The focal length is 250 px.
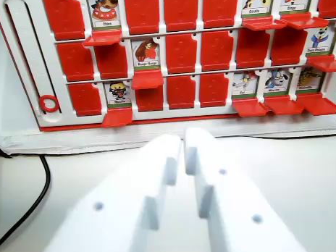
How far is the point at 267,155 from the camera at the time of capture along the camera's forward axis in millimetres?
280

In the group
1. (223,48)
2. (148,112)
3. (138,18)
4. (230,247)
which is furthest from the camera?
(148,112)

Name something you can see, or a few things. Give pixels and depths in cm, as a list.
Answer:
- dog card [104, 8]: 20.1 cm

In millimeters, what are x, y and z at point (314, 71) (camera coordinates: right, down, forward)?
(141, -53, 248)

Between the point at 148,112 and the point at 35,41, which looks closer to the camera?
the point at 35,41

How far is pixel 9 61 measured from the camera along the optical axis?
0.930 ft

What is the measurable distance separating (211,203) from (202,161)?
0.047 feet

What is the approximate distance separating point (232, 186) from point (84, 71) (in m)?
0.19

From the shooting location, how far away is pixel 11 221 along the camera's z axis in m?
0.26

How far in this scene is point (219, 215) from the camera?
6.3 centimetres

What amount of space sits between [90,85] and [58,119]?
0.05 metres

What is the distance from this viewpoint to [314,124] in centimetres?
27.6

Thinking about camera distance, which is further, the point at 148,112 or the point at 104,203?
the point at 148,112

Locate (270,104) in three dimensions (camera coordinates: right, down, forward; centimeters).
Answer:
(10.0, -2.2, 25.0)

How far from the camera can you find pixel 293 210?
27.1 centimetres

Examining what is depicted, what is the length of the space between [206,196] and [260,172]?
0.722 feet

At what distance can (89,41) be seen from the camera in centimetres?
18.8

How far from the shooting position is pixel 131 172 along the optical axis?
3.00 inches
